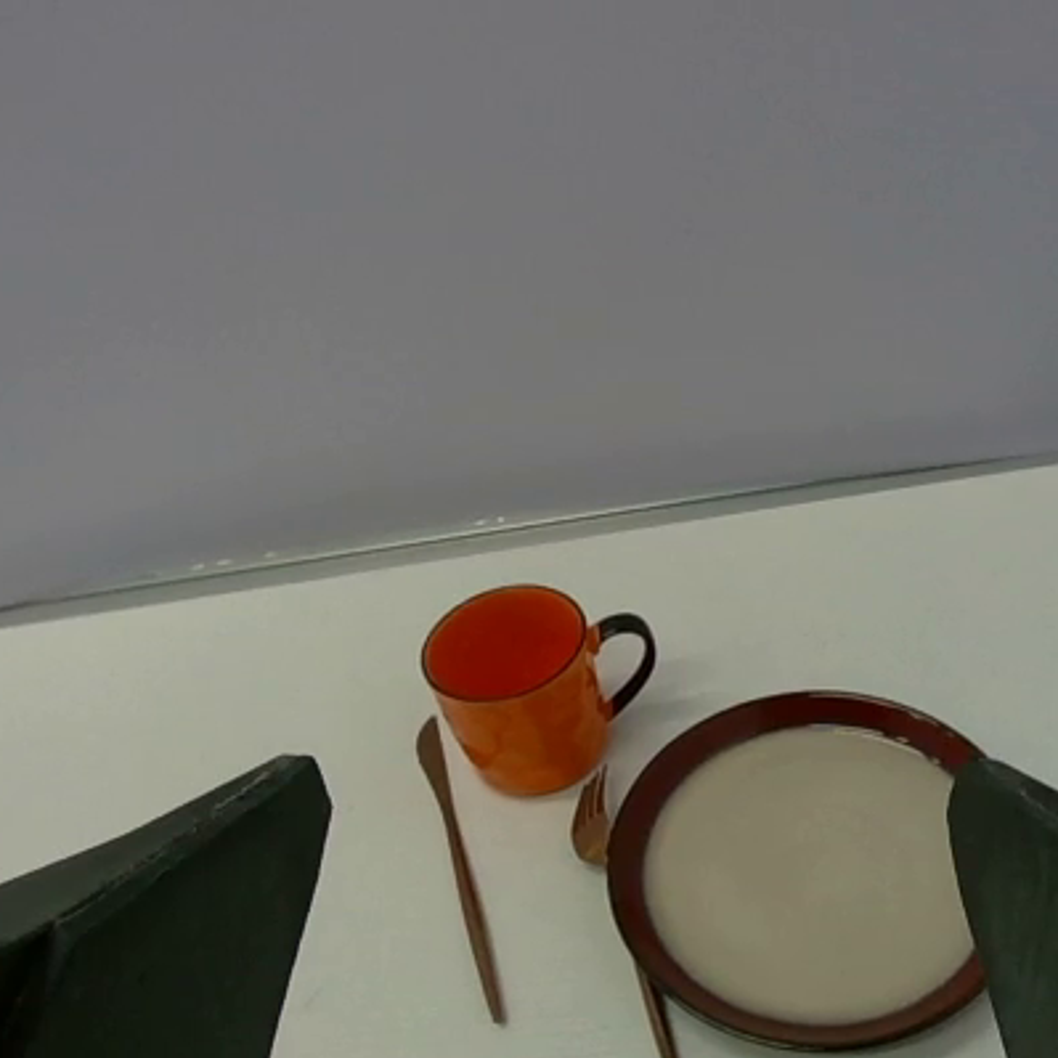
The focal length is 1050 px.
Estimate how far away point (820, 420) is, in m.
0.732
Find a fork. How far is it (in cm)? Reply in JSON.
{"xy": [589, 833], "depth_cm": 54.6}
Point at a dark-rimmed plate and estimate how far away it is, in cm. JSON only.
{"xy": [754, 1014], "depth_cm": 46.4}
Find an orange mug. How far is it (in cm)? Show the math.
Location: (507, 661)
Opposite edges: (436, 623), (608, 727)
Span in pixels = sqrt((608 - 436)**2 + (727 - 623)**2) = 201 px
Physical span ~ 10.9 cm
Depth = focal length * physical span / span in pixels = 1050 * 10.9 / 201 = 56.9 cm
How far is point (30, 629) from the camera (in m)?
0.772
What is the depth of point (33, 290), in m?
0.635
